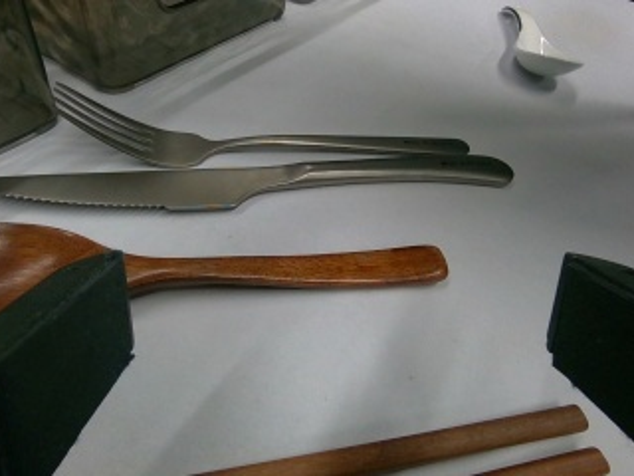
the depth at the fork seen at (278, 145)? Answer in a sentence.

Its depth is about 19.5 cm.

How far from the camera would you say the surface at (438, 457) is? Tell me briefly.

Approximately 12.0 cm.

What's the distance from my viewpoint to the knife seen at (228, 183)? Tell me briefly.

Estimated at 17.3 cm.

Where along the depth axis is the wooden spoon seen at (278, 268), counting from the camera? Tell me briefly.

14.6 cm, roughly.

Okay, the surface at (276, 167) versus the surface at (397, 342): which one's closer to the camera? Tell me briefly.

Closer: the surface at (397, 342)

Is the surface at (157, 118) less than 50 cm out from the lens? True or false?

True

